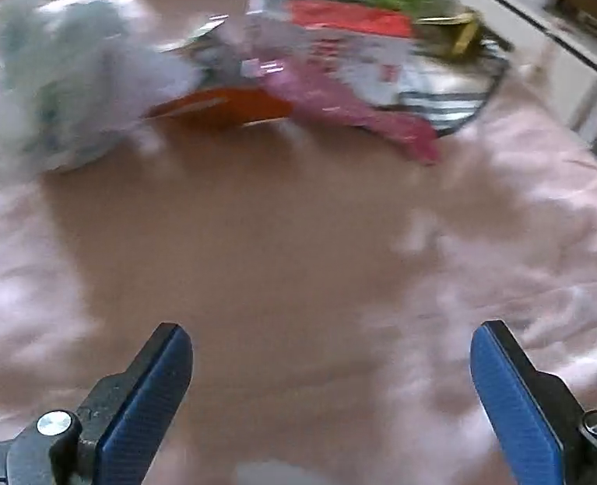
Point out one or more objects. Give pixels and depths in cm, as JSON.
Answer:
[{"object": "crumpled pale bag", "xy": [61, 81], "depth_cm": 15.6}, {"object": "orange scrap", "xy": [226, 105], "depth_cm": 20.2}, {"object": "pink wrapper", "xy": [349, 105], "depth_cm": 22.1}]

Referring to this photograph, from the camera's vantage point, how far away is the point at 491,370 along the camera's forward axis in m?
0.102

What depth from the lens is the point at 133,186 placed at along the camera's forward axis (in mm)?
191

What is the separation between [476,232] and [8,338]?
19.8cm

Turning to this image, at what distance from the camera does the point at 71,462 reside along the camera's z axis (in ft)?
0.231

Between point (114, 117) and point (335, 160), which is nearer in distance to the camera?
point (114, 117)

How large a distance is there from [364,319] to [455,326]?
0.038 metres

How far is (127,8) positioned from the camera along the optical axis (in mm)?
271

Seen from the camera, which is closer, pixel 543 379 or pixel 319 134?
pixel 543 379

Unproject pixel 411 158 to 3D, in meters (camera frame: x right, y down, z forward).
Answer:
(0.057, -0.042, 0.235)

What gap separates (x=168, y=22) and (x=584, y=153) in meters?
0.274

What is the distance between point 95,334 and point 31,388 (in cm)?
3.0

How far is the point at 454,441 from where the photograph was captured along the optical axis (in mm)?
149

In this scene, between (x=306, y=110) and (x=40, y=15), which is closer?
(x=40, y=15)

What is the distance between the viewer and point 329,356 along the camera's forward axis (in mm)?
163

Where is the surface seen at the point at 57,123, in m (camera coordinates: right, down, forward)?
(-0.092, -0.043, 0.162)

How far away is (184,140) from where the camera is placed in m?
0.212

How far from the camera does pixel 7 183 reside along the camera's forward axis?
0.177 meters
